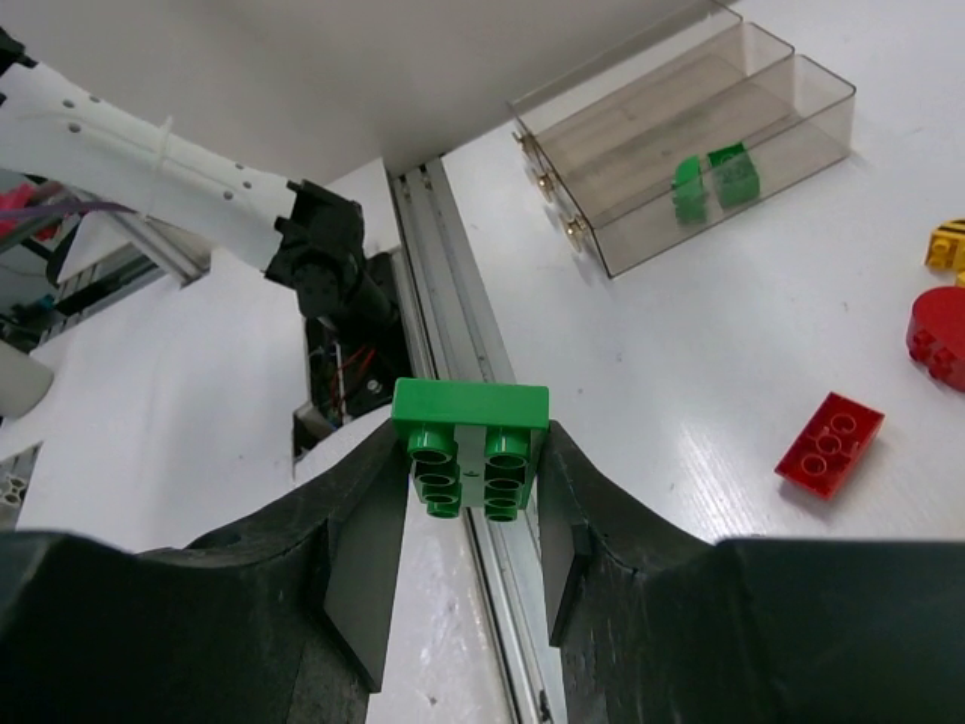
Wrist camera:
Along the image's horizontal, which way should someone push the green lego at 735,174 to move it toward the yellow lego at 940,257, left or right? right
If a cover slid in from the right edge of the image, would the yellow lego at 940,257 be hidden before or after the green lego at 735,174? before
